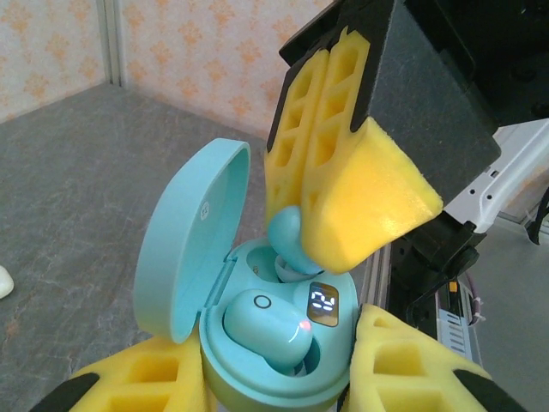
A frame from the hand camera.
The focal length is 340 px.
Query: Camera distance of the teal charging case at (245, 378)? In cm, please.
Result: Roughly 6.8 cm from the viewpoint.
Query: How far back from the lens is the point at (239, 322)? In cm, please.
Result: Roughly 7.4 cm.
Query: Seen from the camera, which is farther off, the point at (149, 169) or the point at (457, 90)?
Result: I think the point at (149, 169).
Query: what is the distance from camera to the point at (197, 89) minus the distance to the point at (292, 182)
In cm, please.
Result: I'd say 71.5 cm.
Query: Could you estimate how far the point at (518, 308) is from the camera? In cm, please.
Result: Roughly 52.9 cm.
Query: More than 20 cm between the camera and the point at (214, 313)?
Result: No
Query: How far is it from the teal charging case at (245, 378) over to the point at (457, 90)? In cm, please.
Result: 9.1 cm or so.
